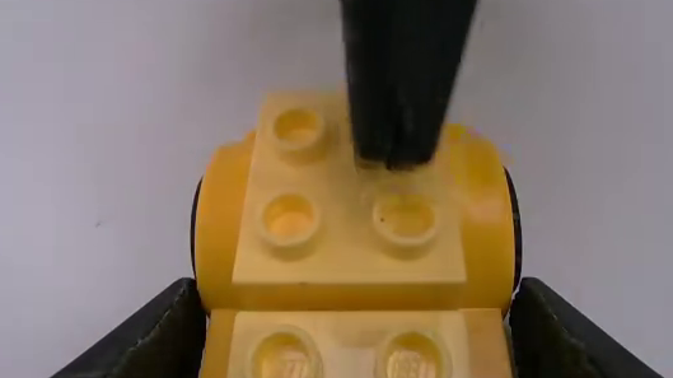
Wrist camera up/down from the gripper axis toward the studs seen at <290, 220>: up
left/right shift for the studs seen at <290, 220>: 1 centimeter to the left
